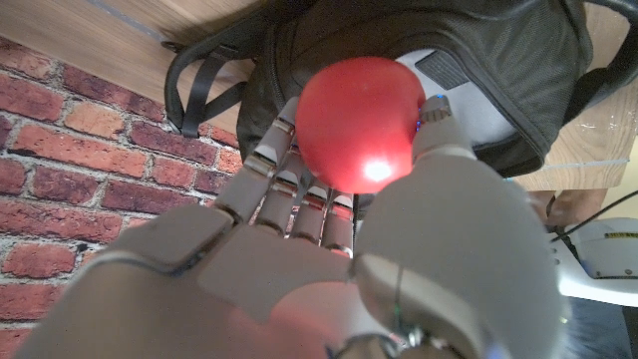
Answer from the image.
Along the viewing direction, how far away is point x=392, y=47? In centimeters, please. 14.2
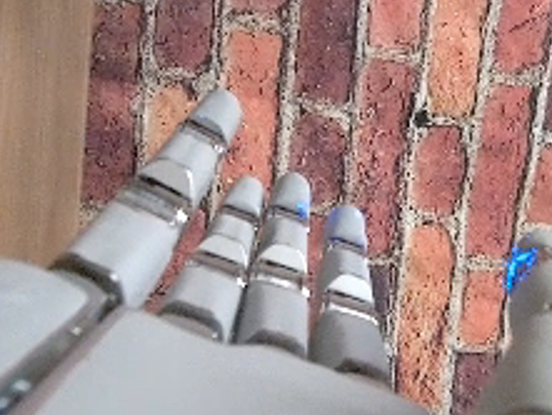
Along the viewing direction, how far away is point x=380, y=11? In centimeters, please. 55.6
